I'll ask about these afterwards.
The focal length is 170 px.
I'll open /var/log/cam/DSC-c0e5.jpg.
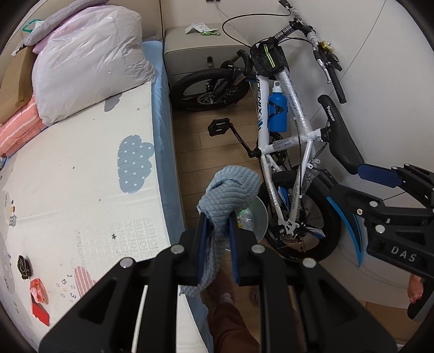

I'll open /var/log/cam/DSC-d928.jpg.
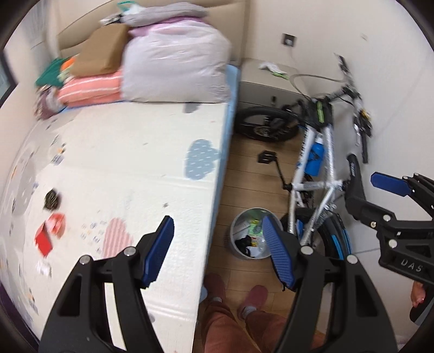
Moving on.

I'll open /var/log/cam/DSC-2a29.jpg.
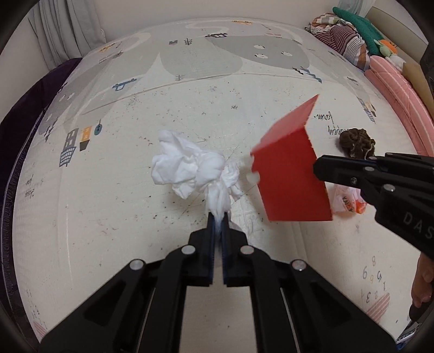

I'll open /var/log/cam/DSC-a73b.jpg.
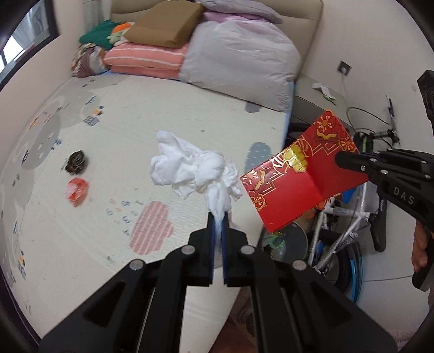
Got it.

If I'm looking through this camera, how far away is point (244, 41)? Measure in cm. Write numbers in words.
Forty-seven centimetres

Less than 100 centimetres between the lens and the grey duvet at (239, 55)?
Yep

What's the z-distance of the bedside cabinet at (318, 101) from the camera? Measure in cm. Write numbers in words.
Eighty centimetres

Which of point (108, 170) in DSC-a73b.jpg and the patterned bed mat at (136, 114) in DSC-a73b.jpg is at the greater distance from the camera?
The patterned bed mat at (136, 114) in DSC-a73b.jpg

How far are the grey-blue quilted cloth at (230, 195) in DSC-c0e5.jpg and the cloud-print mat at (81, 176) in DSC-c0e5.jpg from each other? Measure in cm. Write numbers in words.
Forty-six centimetres

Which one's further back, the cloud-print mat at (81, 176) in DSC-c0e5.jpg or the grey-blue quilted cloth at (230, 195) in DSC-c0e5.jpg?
The cloud-print mat

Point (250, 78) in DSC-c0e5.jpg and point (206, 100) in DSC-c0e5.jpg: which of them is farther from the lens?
Point (206, 100) in DSC-c0e5.jpg

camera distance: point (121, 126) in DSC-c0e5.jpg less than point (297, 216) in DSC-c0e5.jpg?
Yep

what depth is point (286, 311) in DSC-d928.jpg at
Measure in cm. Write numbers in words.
Sixty-eight centimetres

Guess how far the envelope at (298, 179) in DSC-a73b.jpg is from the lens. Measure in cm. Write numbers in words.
Nineteen centimetres

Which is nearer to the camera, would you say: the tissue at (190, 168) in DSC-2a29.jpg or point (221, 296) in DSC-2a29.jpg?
The tissue at (190, 168) in DSC-2a29.jpg

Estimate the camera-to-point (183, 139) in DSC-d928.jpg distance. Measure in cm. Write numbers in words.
Fifty-nine centimetres

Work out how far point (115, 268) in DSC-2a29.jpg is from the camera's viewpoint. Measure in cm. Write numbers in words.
Eighteen centimetres

